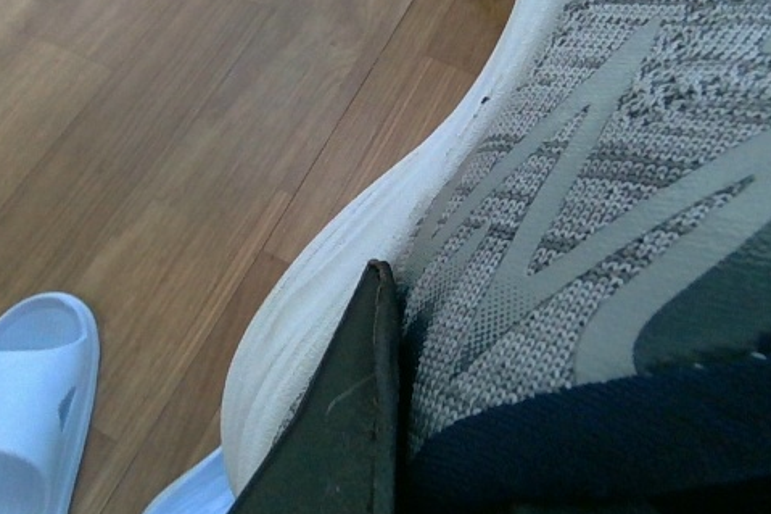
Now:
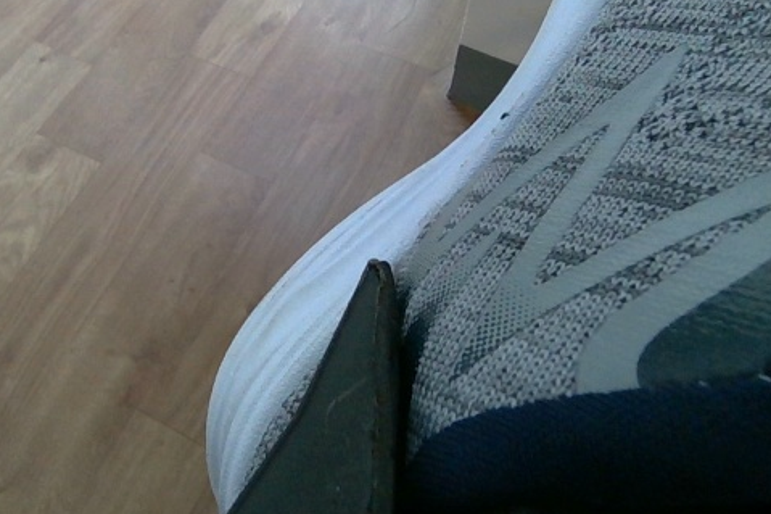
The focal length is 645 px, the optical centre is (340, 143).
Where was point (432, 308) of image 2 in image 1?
on the gripper
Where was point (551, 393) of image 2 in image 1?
on the gripper
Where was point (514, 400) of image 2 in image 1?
on the gripper
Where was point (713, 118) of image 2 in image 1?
moved
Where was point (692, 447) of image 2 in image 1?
on the gripper
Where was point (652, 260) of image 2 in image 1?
on the gripper
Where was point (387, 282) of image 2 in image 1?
on the gripper
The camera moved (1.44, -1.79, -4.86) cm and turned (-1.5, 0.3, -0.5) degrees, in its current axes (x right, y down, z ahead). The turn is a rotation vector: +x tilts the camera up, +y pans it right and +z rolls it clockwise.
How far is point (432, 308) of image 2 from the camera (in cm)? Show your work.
Same point in image 1: it moves with the camera, so can't triangulate
Depth ≈ 8.1 cm
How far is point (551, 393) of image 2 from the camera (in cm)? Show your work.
Same point in image 1: it moves with the camera, so can't triangulate
Depth ≈ 6.3 cm
